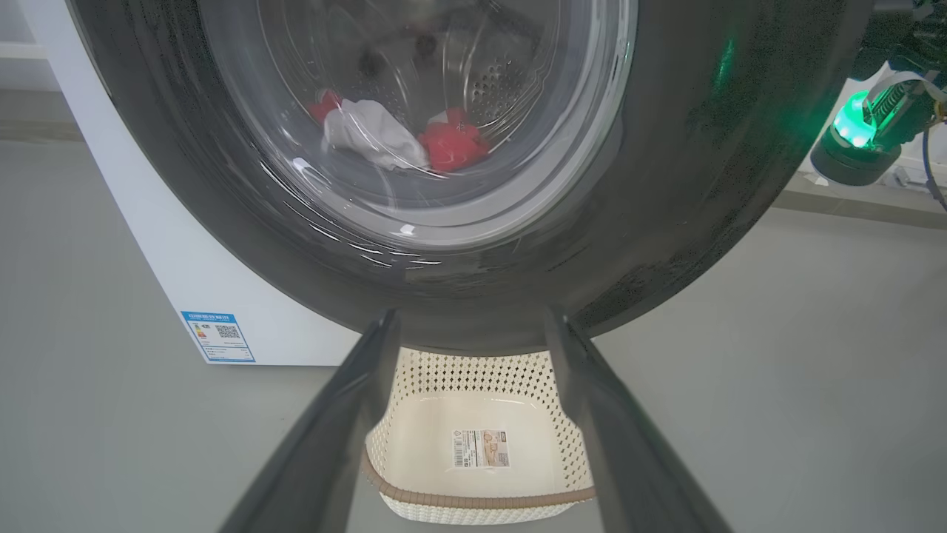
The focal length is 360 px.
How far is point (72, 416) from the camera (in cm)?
47.9
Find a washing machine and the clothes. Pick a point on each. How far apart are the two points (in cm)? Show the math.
Washing machine: pixel (169, 260), depth ≈ 41.1 cm
Clothes: pixel (450, 145), depth ≈ 42.8 cm
Gap across the image ≈ 35.6 cm
Depth gap = 42.8 - 41.1 = 1.7 cm
Total distance = √(gap across the image² + depth gap²) = √(35.6² + 1.7²) = 35.6 cm
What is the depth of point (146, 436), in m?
0.47
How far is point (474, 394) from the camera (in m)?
0.58
